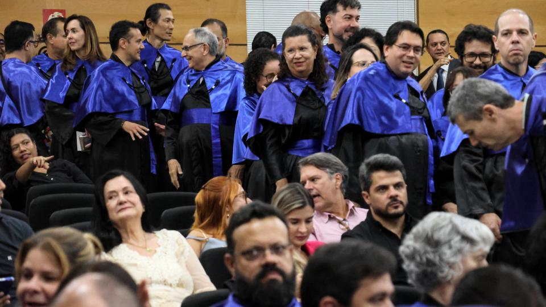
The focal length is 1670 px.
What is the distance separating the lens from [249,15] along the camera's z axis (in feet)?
54.8

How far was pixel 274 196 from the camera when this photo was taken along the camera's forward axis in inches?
304

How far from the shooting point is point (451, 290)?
554 centimetres

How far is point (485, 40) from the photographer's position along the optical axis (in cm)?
1113

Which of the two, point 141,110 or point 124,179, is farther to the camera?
point 141,110

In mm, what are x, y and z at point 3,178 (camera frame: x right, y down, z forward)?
(-1861, 171, 11560)

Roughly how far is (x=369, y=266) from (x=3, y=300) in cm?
230

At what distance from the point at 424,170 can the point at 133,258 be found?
8.63 ft

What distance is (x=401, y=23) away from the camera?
947cm

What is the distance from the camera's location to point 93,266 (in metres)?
4.17

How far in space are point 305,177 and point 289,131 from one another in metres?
1.15

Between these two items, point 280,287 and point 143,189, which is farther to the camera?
point 143,189

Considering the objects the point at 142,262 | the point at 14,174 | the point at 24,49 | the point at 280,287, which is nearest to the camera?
the point at 280,287

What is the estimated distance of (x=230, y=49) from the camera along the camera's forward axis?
54.1 ft

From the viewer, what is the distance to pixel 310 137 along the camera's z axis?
32.5 ft

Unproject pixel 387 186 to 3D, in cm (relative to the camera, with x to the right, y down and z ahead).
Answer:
(54, 16, 793)

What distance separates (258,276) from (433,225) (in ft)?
2.46

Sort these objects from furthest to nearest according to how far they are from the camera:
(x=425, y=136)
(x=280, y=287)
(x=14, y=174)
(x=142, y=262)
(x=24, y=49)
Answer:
1. (x=24, y=49)
2. (x=14, y=174)
3. (x=425, y=136)
4. (x=142, y=262)
5. (x=280, y=287)

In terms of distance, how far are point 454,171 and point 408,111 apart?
0.68 m

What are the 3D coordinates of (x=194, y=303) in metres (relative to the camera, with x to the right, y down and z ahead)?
(-0.29, 0.55, 6.12)

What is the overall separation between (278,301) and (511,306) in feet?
4.80

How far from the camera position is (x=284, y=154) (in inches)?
390

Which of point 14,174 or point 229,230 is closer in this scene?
point 229,230
